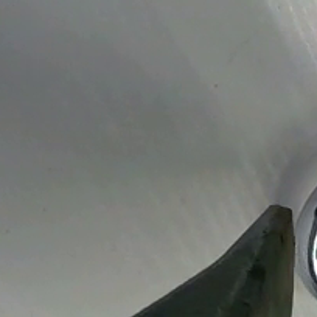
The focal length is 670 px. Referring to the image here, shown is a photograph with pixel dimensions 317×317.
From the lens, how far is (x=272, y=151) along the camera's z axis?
16.3 centimetres

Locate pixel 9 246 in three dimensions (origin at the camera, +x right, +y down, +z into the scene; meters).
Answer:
(-0.033, 0.021, 0.178)

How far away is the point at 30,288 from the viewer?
0.18 m

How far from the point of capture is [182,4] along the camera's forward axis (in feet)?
0.49

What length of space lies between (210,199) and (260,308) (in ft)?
0.24

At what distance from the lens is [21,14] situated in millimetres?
152

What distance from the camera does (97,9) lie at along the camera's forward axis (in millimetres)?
150

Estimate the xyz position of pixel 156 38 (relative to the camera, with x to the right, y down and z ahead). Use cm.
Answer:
(0.0, -2.6, 15.2)

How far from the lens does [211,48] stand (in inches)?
6.01

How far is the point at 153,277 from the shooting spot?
0.595 feet

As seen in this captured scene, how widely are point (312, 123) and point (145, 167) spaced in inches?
1.61

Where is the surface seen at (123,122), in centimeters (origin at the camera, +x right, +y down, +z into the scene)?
(-0.7, -0.8, 16.2)

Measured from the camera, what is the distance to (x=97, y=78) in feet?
0.52

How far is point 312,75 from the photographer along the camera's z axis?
0.505ft

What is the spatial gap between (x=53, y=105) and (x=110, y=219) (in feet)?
0.10

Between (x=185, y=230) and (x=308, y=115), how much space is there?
1.68 inches
